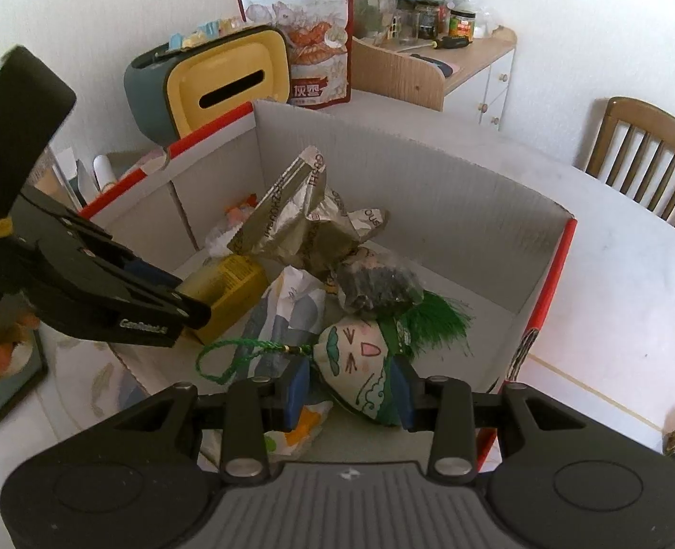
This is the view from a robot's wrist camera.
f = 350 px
Prompt: whether the point at (426, 420) is farther from the viewer than the point at (245, 92)
Yes or no?
Response: no

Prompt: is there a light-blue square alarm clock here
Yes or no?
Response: no

Prompt: closest to cam between the point at (314, 301) and the point at (169, 153)? Answer in a sentence.
Response: The point at (314, 301) is in front.

Prompt: What depth does the camera see the small cloth sachet located at (357, 365) at? Answer in a sentence. Answer "can't see it" if you can't see it.
Response: The depth is 7.7 inches.

